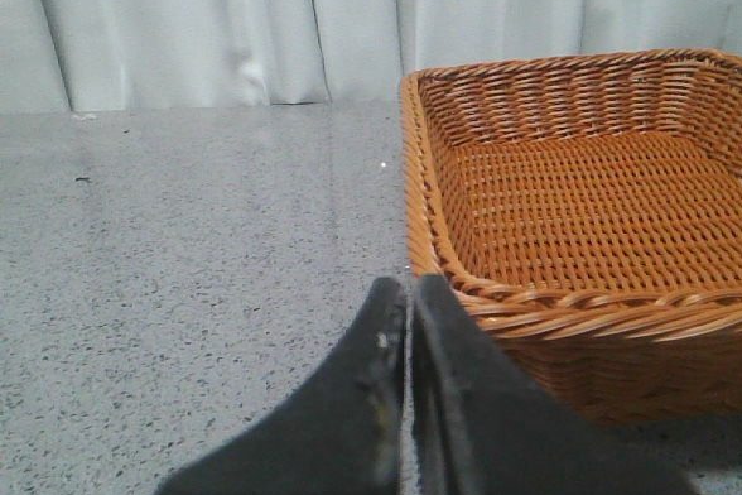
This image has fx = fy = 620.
**How much reach is still needed along the approach axis to get level with the brown basket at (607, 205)? Use centimeters. No need to be exact.**
23 centimeters

**Does reaching the brown basket mean moving the hand left or right?**
right

